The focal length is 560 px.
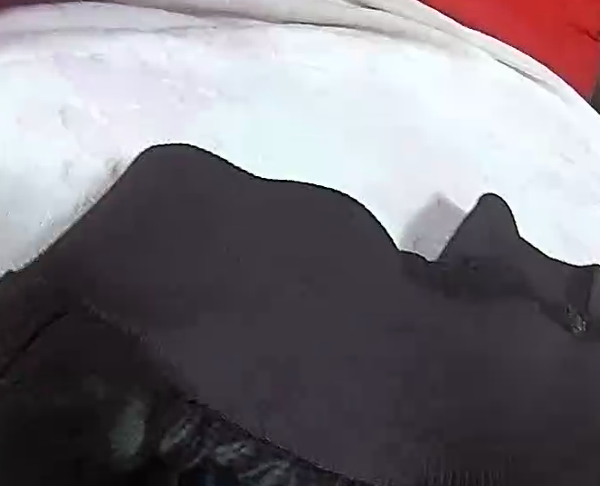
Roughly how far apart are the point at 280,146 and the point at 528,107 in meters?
0.302

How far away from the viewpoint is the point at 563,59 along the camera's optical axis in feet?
2.081

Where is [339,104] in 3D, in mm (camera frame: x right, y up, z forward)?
(25, 82, 321)

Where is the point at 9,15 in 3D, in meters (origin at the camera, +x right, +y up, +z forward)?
(-0.155, 0.138, 0.267)

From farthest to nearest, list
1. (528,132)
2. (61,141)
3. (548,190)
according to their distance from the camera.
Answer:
(528,132) > (548,190) > (61,141)

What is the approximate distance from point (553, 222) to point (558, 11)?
1.427 feet

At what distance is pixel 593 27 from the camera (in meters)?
0.646

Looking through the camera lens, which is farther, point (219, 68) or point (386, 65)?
point (386, 65)

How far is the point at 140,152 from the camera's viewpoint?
23.0 centimetres

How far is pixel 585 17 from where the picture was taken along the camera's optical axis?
638 mm

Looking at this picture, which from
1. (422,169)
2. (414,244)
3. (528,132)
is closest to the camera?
(414,244)

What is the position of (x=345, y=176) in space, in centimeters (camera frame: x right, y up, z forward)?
(2.3, 3.3, 27.7)

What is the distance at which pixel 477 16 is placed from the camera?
23.11 inches

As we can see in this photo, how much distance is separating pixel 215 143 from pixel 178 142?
0.018 m

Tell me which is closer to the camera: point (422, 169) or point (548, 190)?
point (422, 169)

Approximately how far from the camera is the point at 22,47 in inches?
9.81

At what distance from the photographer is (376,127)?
321 mm

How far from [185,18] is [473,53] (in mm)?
281

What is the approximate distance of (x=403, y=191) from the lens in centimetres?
29.1

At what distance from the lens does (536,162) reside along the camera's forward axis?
39.4 centimetres

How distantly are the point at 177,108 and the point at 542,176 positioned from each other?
26.8 centimetres

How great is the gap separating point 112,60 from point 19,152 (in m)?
0.087
